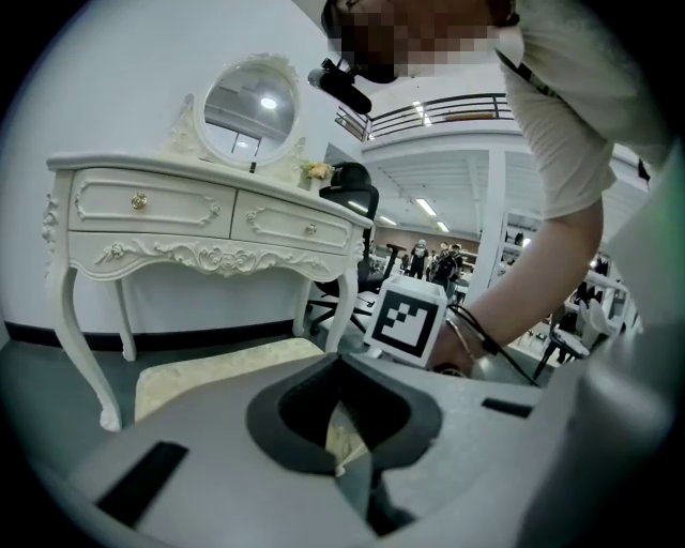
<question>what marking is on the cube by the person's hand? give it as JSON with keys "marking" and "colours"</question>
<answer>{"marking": "square fiducial tag", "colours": ["black", "white"]}</answer>
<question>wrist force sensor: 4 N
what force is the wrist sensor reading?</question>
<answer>The wrist force sensor reads 4 N.</answer>
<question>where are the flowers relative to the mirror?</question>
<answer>The flowers are on the dressing table, just to the right of the mirror.</answer>
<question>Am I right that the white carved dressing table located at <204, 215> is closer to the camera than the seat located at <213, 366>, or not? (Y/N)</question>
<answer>N</answer>
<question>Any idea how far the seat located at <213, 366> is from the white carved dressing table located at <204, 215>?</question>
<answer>~1.0ft</answer>
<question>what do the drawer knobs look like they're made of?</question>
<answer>They look like gold-coloured metal, maybe brass.</answer>
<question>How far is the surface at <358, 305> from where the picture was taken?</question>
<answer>~4.4ft</answer>
